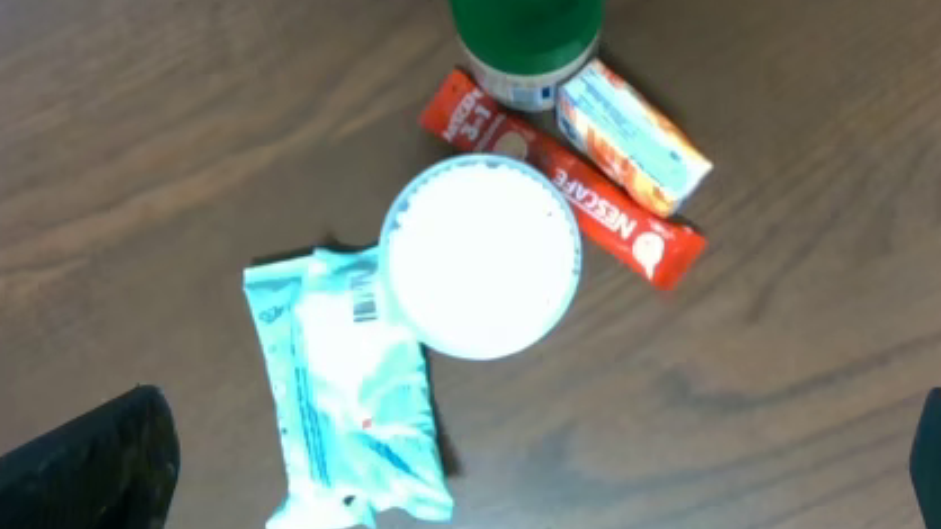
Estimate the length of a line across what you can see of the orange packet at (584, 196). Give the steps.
Actual size ≈ 15.4 cm
Endpoints: (437, 95), (688, 267)
Size in pixels = √((688 - 437)² + (267 - 95)²) = 304 px
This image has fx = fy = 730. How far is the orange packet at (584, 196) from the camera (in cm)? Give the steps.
Depth = focal length × actual size / size in pixels = 730 × 15.4 / 304 = 37.0 cm
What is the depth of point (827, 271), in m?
0.361
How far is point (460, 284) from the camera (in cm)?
28.8
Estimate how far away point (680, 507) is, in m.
0.343
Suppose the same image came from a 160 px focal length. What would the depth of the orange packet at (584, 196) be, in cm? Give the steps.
Depth = focal length × actual size / size in pixels = 160 × 15.4 / 304 = 8.1 cm
